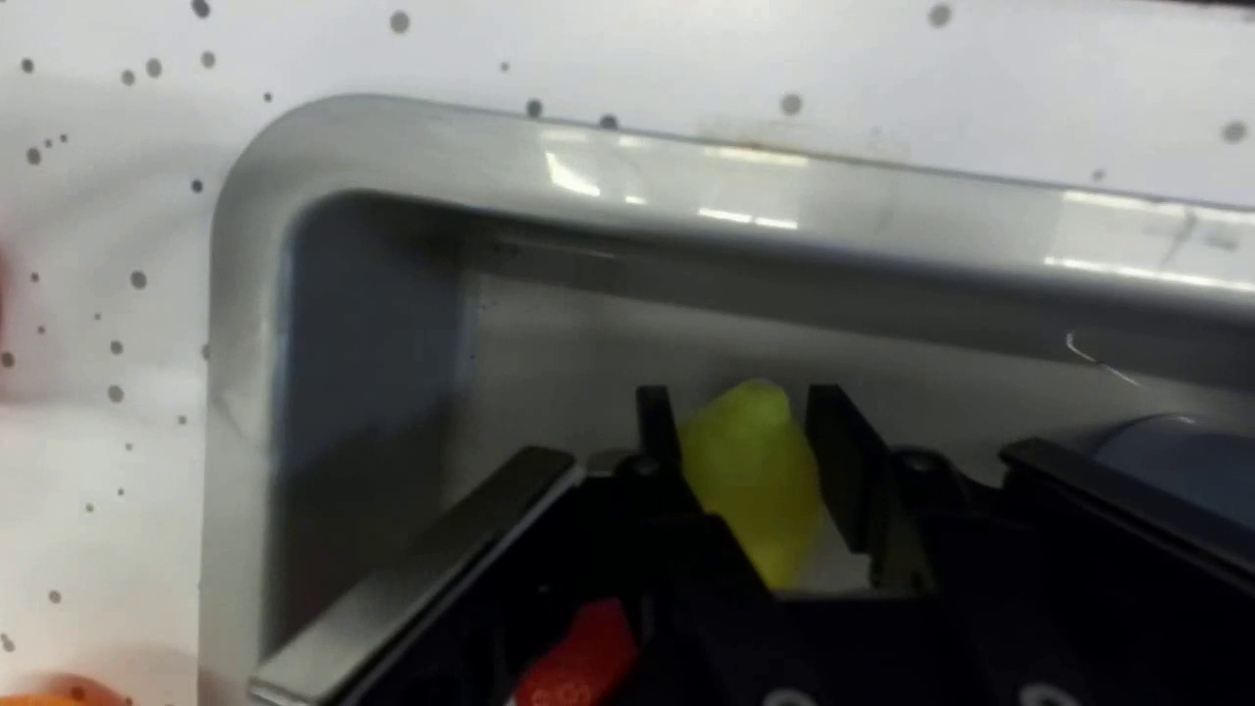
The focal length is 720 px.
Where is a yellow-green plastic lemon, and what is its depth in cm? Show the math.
Pixel: (751, 472)
Edge pixels: (715, 400), (806, 560)
Apparent size = sqrt((806 - 715)**2 + (560 - 400)**2) = 184 px
True size ~ 3.9 cm
Depth = focal length * true size / apparent size = 720 * 3.9 / 184 = 15.3 cm
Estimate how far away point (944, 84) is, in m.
0.102
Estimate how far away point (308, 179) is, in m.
0.122
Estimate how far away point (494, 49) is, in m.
0.112
